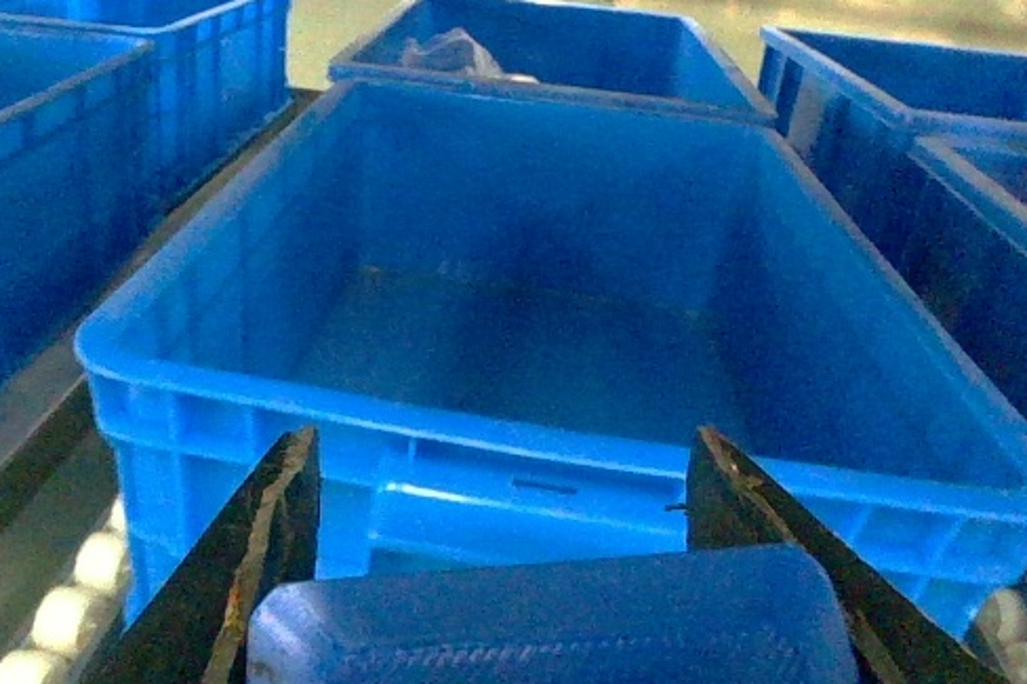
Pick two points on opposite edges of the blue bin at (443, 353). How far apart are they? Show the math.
Physical size: about 32.6 cm
Opposite edges: (76, 347), (970, 362)
Apparent size = sqrt((970 - 76)^2 + (362 - 347)^2) = 894 px
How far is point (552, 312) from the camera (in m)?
0.66
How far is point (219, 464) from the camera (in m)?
0.28
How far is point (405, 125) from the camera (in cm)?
65.2
